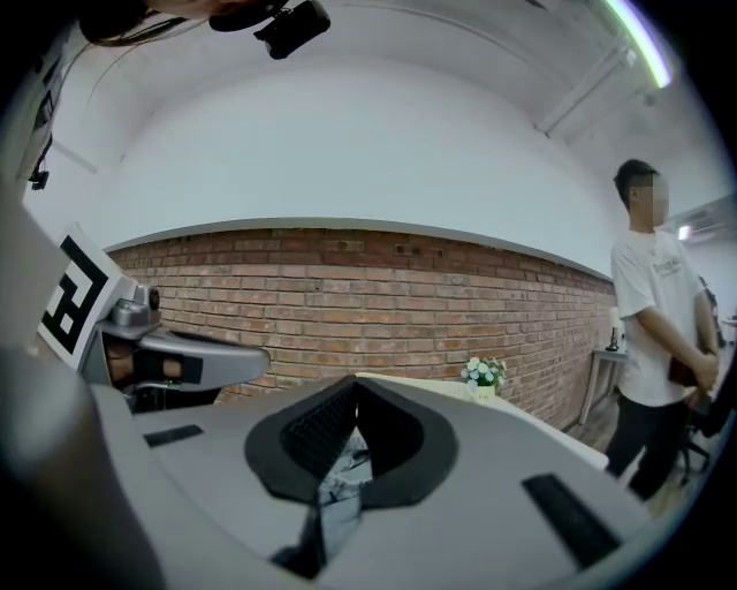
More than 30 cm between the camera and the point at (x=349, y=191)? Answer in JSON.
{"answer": true}
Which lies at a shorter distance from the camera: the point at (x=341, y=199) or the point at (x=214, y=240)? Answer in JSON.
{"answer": "point at (x=341, y=199)"}
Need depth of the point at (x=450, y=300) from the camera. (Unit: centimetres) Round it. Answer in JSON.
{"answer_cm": 71}
